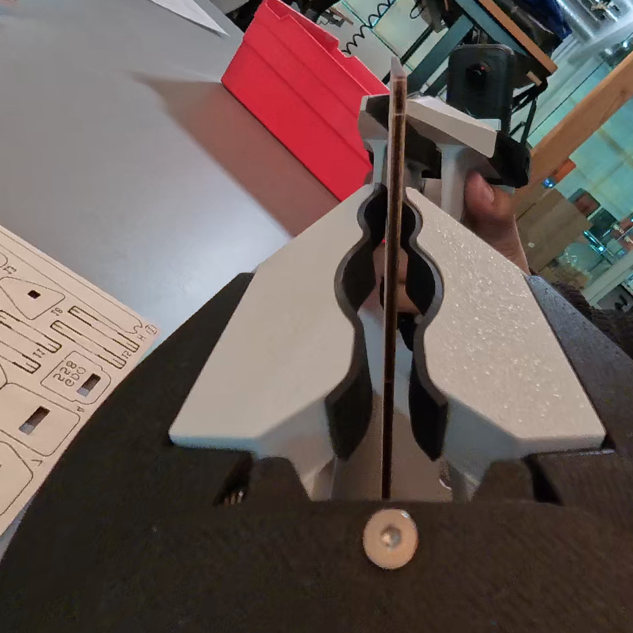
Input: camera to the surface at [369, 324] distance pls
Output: ~0.333 m.
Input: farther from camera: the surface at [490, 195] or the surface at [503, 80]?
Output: The surface at [503, 80].
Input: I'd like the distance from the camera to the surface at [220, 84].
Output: ~0.466 m.
